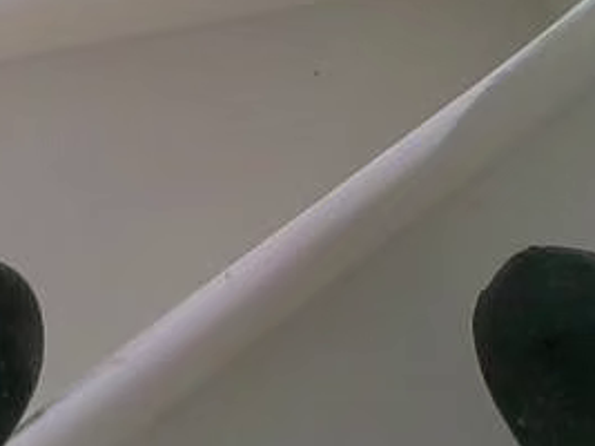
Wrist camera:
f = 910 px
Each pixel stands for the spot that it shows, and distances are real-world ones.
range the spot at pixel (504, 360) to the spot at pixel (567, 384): 13 mm.
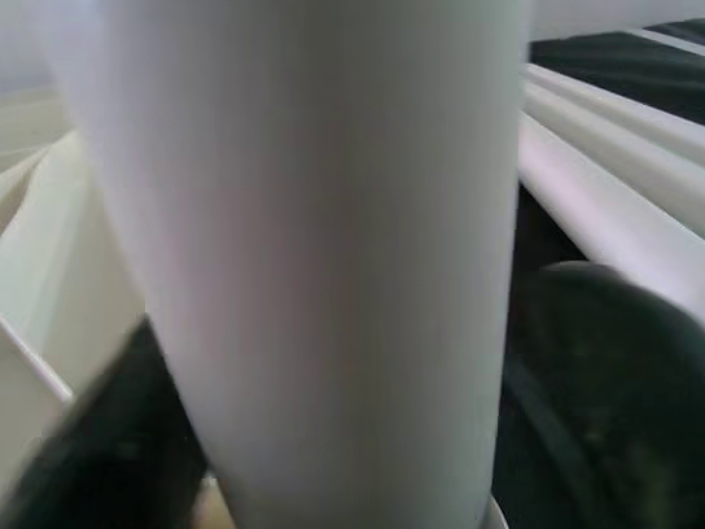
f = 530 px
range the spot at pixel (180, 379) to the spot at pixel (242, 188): 26 mm.
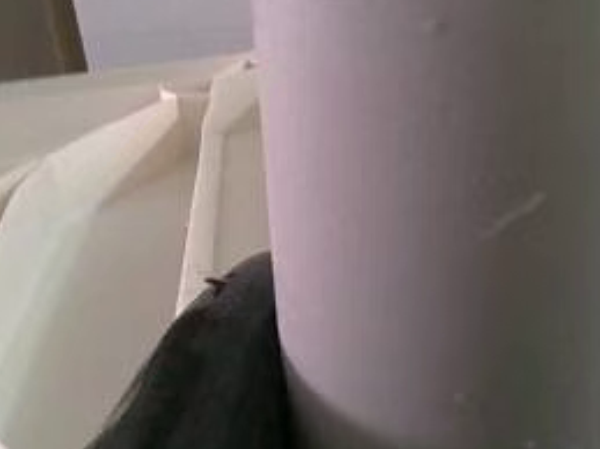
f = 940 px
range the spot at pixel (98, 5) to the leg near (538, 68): 687 mm.
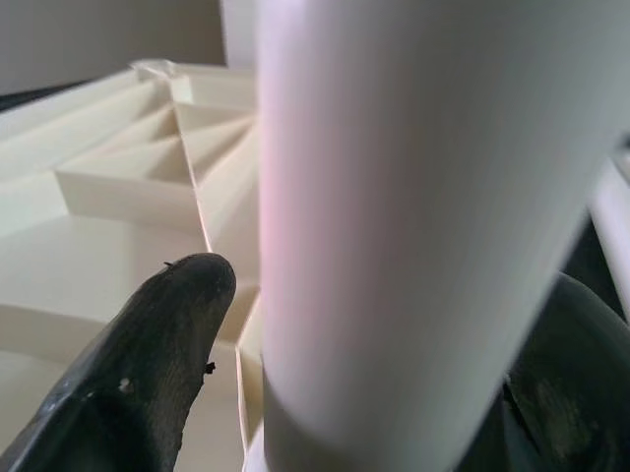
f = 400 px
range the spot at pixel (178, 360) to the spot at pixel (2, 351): 182 mm.
